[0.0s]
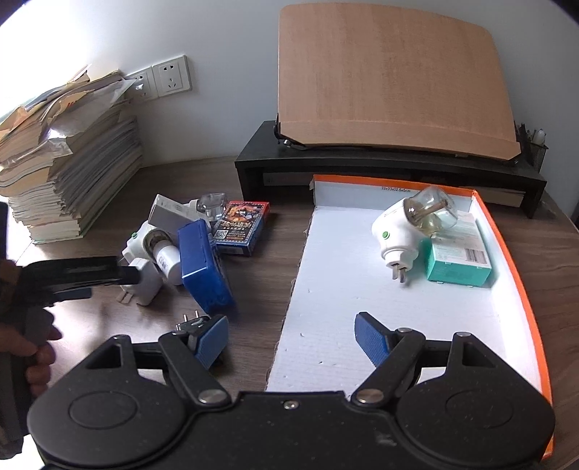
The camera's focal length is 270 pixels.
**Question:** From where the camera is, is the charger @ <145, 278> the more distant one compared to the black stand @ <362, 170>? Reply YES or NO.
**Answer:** NO

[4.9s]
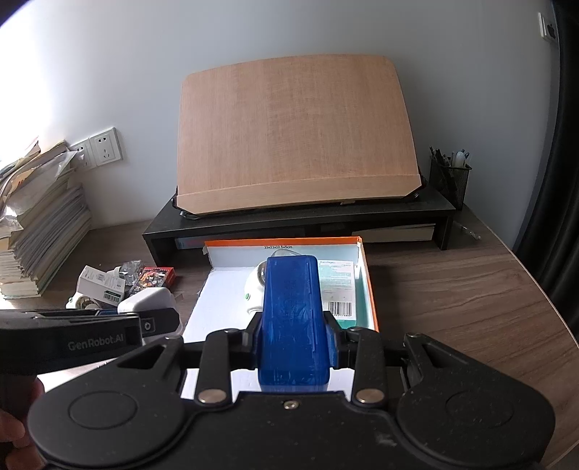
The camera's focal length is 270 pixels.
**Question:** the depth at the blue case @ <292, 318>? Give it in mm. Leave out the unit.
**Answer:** 121

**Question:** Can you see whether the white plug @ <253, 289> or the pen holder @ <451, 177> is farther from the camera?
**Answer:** pen holder

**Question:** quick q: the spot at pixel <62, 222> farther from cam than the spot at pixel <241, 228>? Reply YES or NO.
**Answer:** YES

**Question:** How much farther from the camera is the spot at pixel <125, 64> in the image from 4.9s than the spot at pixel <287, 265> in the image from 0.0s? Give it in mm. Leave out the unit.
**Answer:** 89

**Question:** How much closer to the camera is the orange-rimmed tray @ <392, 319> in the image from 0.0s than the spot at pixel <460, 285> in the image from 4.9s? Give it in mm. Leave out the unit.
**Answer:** 93

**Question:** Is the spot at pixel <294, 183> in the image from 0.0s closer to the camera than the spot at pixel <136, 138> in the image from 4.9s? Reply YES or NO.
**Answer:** YES

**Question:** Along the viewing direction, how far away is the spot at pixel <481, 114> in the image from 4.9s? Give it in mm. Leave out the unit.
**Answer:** 438

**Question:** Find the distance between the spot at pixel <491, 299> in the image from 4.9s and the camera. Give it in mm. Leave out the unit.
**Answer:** 295

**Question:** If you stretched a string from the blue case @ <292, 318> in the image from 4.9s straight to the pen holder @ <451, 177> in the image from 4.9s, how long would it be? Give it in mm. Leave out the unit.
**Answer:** 495

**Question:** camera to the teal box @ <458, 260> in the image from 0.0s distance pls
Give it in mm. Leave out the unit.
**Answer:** 234

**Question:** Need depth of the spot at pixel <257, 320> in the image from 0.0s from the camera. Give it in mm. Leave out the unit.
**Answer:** 250

